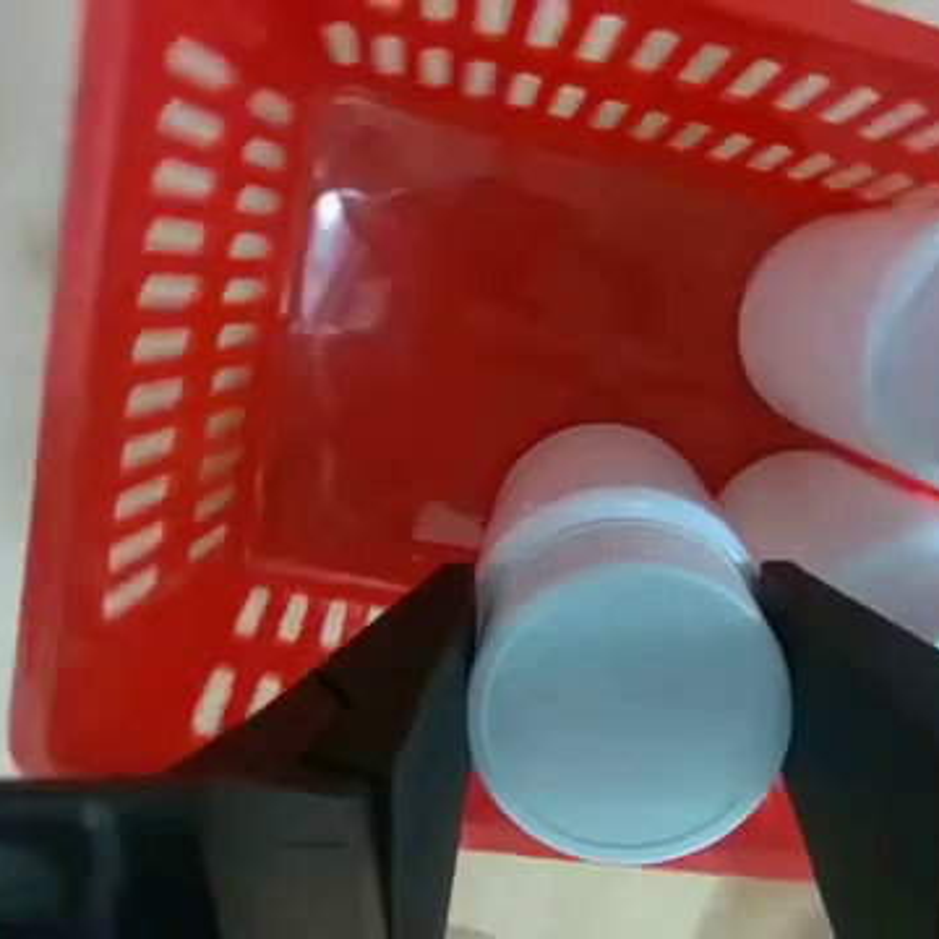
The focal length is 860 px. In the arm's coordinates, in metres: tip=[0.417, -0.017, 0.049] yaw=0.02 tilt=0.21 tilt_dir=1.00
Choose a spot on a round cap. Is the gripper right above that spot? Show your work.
Round cap: pixel (629, 682)
Where the gripper would land: (634, 613)
Offset right in the image ≈ -0.005 m
Offset up in the image ≈ 0.001 m
Image right, in the arm's axes = (cos(yaw), sin(yaw)) = (cos(0.02), sin(0.02)) = (1.000, 0.020)
Image up, in the arm's axes = (-sin(yaw), cos(yaw)) = (-0.020, 1.000)
Move = offset right × image right + offset up × image up = -0.005 × (1.000, 0.020) + 0.001 × (-0.020, 1.000) = (-0.005, 0.001) m
New position = tip + move = (0.417, -0.017) + (-0.005, 0.001) = (0.412, -0.016) m
Length of the move = √((-0.005)² + 0.001²) = 0.005 m
Lined up (within 0.02 m)? 0.005 < 0.02, so yes
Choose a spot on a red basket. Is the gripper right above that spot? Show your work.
Red basket: pixel (264, 426)
Where the gripper would land: (634, 613)
Offset right in the image ≈ -0.056 m
Offset up in the image ≈ 0.018 m
Image right, in the arm's axes = (cos(yaw), sin(yaw)) = (cos(0.02), sin(0.02)) = (1.000, 0.020)
Image up, in the arm's axes = (-sin(yaw), cos(yaw)) = (-0.020, 1.000)
Move = offset right × image right + offset up × image up = -0.056 × (1.000, 0.020) + 0.018 × (-0.020, 1.000) = (-0.056, 0.017) m
New position = tip + move = (0.417, -0.017) + (-0.056, 0.017) = (0.361, 0.000) m
Length of the move = √((-0.056)² + 0.017²) = 0.059 m
Lined up (within 0.02 m)? 0.059 ≥ 0.02, so no
